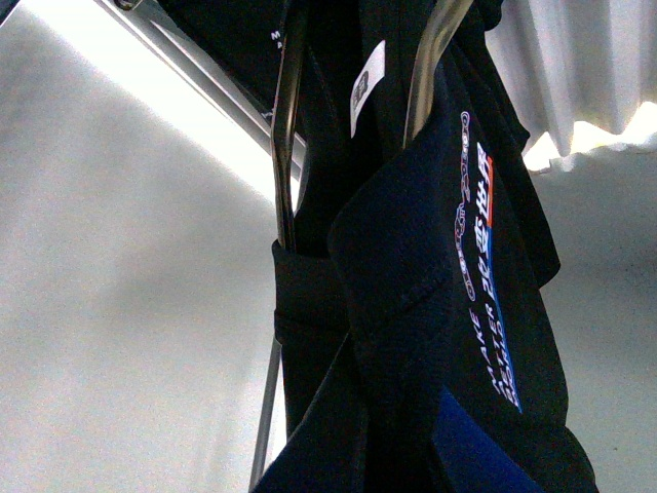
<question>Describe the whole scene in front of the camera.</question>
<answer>Dark fabric items, which look like clothing, hang in the middle of the view, with printed lettering on one of them. Pale, smooth surfaces surround them, and a whitish, folded curtain-like material is at the upper right. Bright light comes in at the upper left and at the right edge.</answer>
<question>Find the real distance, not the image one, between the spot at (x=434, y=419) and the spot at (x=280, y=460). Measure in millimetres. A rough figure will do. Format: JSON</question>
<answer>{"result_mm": 24}</answer>
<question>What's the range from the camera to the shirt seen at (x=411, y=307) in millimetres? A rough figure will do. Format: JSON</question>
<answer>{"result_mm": 64}</answer>
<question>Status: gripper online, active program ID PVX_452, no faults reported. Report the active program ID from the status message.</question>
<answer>The active program ID is PVX_452.</answer>
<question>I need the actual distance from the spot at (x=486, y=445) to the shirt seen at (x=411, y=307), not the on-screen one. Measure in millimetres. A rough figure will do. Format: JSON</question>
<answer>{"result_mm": 23}</answer>
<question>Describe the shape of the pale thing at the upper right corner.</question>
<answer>It falls in wavy vertical folds, like a curtain.</answer>
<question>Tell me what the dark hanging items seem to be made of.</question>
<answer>They seem to be made of soft fabric.</answer>
